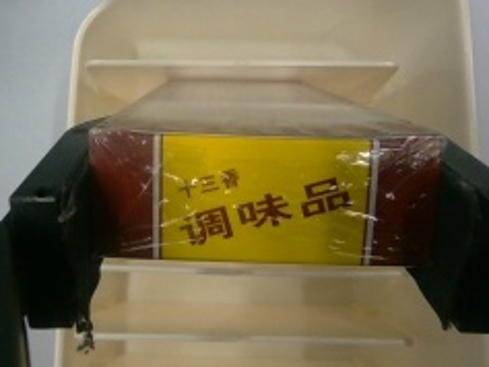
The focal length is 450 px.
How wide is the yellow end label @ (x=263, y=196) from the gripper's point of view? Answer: 1.8 cm
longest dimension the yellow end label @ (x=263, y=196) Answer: 3.1 cm
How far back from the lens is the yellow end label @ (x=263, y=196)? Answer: 6.4 cm
